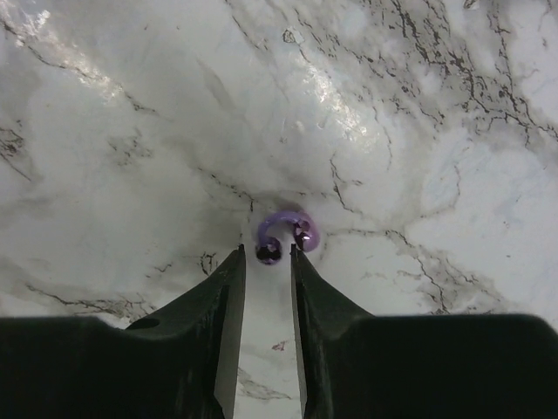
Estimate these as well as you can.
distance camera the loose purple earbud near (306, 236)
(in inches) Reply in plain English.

The range from the camera to the loose purple earbud near (306, 236) is 6.1 inches.

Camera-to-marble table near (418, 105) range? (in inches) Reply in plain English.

The marble table near (418, 105) is at a depth of 5.6 inches.

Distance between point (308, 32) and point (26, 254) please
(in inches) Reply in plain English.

Point (26, 254) lies at a distance from point (308, 32) of about 5.7 inches.

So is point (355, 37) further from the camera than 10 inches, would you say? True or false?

False.

